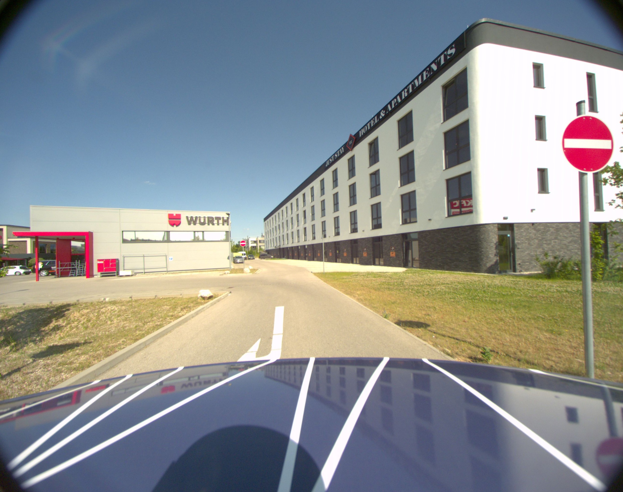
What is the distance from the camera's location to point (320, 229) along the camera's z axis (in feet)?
112

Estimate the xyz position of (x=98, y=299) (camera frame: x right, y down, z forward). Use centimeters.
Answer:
(-1072, 254, 1094)

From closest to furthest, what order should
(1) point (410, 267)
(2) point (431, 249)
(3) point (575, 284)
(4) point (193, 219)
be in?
1. (3) point (575, 284)
2. (2) point (431, 249)
3. (1) point (410, 267)
4. (4) point (193, 219)

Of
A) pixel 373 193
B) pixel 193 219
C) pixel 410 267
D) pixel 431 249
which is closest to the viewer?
pixel 431 249

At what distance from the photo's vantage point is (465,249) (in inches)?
526

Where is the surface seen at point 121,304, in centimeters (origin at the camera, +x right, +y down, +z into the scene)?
(-834, 243, 957)

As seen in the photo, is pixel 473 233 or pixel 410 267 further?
pixel 410 267

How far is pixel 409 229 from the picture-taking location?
17.4 m

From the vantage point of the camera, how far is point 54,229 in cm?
1988

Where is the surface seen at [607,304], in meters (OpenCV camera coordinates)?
(7.32, 1.39, 5.44)

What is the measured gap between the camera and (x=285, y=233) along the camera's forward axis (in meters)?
53.8

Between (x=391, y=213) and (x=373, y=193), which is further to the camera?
(x=373, y=193)

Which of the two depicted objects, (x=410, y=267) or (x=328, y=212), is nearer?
(x=410, y=267)

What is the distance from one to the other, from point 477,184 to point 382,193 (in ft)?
27.9

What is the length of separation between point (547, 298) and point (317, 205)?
3031 centimetres

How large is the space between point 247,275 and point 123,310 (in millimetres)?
9978

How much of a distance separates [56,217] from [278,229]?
43.1 meters

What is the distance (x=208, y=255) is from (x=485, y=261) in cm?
2460

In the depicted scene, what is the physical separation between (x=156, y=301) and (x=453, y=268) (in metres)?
16.6

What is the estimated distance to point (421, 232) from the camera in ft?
53.7

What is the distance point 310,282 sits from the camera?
13.1 metres

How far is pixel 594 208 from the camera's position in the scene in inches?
542

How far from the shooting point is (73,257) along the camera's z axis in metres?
23.7
